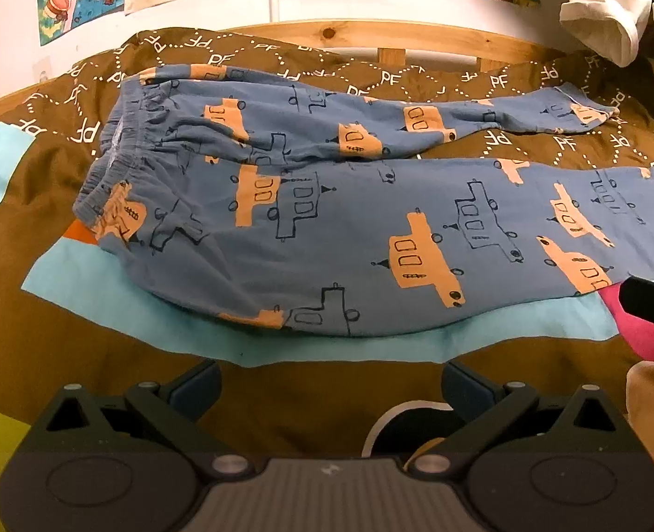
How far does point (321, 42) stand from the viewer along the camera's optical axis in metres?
0.487

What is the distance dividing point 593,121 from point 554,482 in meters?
0.495

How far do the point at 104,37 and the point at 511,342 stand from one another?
0.817m

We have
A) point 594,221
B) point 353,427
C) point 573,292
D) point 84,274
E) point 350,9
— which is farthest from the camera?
point 350,9

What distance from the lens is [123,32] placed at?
0.481 meters

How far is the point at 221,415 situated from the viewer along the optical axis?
0.487 feet

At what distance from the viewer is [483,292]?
0.205 meters

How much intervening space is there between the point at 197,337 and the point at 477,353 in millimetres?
159

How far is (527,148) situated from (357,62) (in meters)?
0.301

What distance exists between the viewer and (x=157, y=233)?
208 millimetres

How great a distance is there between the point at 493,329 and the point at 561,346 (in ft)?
0.156

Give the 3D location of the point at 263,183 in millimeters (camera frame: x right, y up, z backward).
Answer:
(-55, 72, -294)

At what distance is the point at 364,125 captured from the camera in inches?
13.98

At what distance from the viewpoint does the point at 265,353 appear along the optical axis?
18.5 centimetres

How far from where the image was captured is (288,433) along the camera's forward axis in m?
0.145

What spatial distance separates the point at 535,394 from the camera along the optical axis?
8.1cm

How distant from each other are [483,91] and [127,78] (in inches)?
19.46

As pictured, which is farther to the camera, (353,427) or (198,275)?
(198,275)

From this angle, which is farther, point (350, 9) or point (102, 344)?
point (350, 9)

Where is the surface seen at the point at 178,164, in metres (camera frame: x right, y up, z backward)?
(-0.131, 0.090, -0.278)

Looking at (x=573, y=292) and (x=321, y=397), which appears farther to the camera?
(x=573, y=292)

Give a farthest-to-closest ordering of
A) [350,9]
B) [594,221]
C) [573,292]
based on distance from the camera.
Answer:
[350,9] > [594,221] > [573,292]

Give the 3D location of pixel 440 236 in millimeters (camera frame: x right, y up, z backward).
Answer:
(87, 23, -254)
